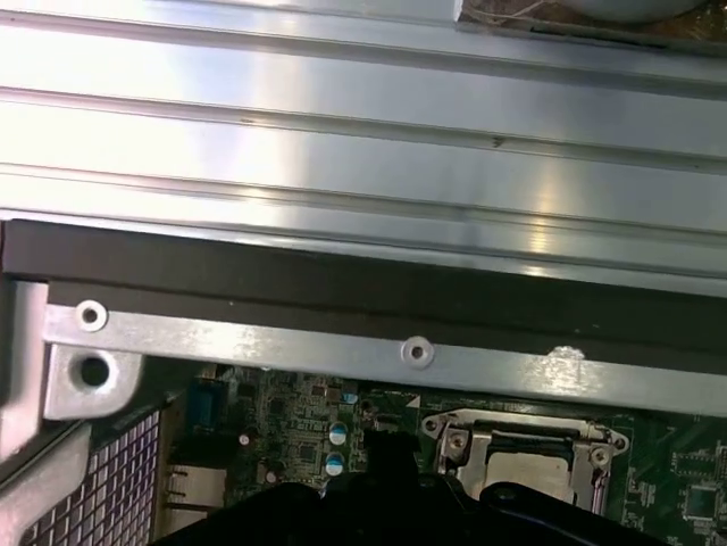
Of the two, the case wall seen at (341, 342) and the cpu seen at (528, 470), the one nearest the camera is the case wall.
The vector from the case wall seen at (341, 342) to the cpu seen at (528, 470) has a length of 19 cm.
Relative to the camera, the spot at (240, 431) sits at a depth of 22 cm.
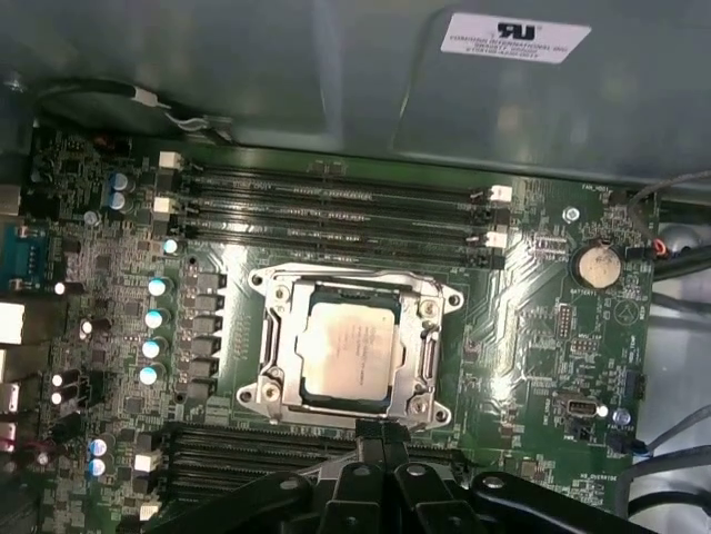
Of the two, the green motherboard seen at (522, 335) and the spot at (674, 80), the one nearest the camera is the spot at (674, 80).
The vector from the green motherboard seen at (522, 335) to the cpu seen at (347, 350) has a length of 9 cm.
Relative to the camera, the coin battery seen at (597, 266) sits at a depth of 21 cm.
